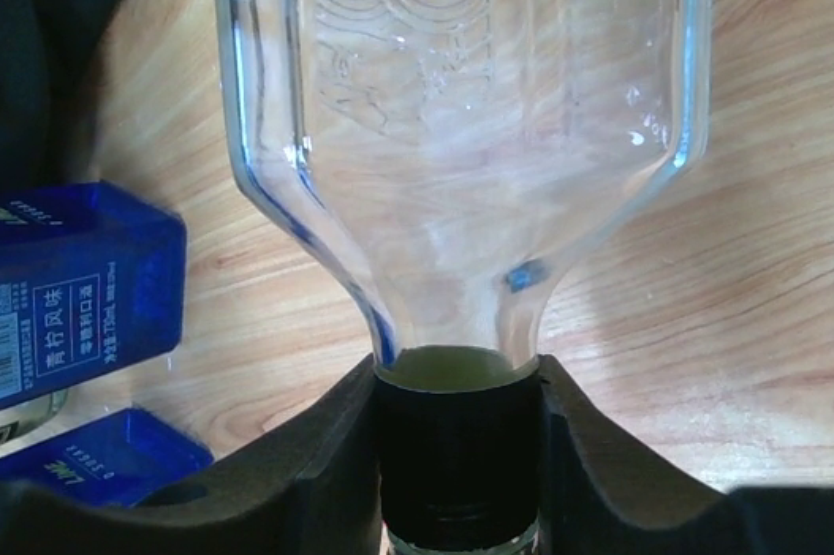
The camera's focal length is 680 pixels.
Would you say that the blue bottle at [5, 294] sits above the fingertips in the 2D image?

yes

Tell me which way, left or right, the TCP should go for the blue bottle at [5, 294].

left

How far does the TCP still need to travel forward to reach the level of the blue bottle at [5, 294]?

around 2.1in

